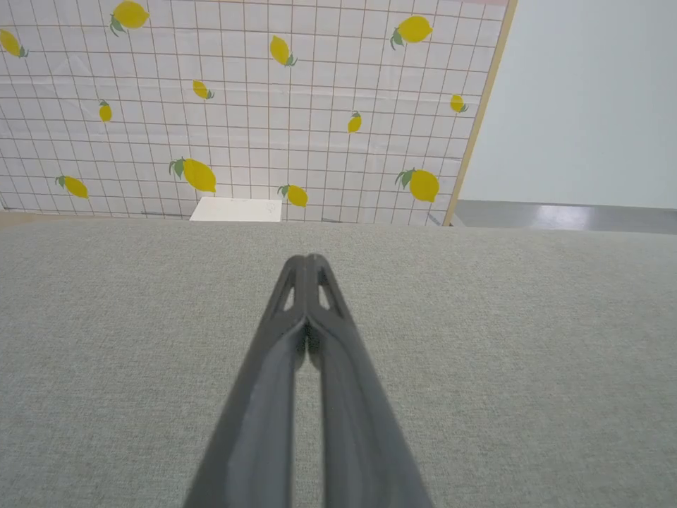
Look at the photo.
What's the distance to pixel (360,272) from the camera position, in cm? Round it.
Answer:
35
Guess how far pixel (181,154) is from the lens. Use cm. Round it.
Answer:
84
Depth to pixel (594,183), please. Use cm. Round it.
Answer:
122
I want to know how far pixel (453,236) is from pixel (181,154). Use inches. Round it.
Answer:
28
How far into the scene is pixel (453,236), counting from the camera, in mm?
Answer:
432
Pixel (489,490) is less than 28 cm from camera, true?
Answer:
yes
